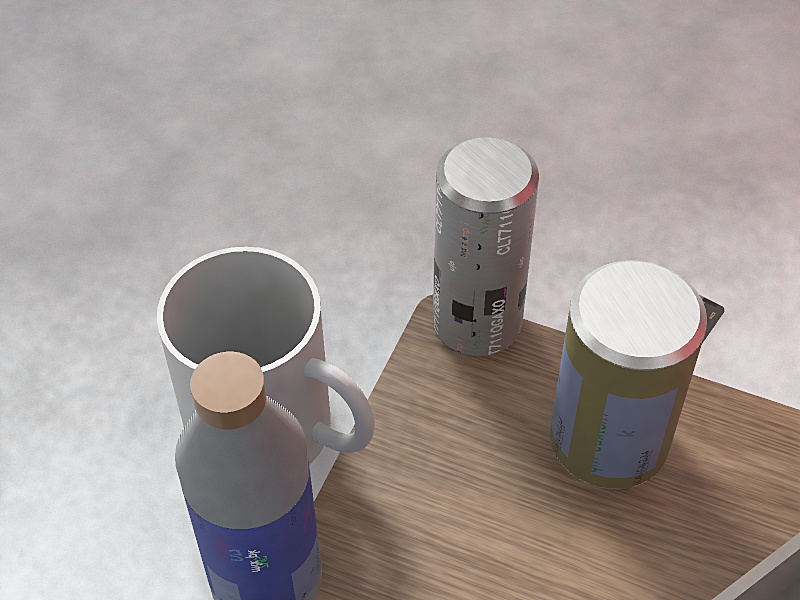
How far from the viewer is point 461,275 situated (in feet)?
2.284

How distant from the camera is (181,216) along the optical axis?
82.4cm

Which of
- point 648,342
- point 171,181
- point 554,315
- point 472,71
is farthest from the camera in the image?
point 472,71

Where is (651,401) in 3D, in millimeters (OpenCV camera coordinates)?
(122, 49, 630)

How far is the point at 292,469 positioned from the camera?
561 mm

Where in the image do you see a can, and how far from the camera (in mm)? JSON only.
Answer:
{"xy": [482, 244], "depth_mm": 671}

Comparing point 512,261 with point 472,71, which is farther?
point 472,71

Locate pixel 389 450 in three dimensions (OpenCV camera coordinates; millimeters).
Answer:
(-6, 83, 718)

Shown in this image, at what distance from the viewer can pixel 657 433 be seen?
2.163 feet

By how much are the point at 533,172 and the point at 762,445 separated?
0.672 ft

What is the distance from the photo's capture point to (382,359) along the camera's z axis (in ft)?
2.479

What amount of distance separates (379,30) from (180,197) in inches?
8.07

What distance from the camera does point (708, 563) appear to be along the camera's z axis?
67.5 centimetres

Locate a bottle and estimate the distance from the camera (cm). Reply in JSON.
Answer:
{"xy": [248, 486], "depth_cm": 55.0}

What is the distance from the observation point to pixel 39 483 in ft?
2.319

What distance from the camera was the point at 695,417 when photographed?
730 millimetres

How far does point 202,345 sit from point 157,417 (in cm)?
5.4

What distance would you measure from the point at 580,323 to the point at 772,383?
181 millimetres

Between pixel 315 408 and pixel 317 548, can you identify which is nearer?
pixel 317 548
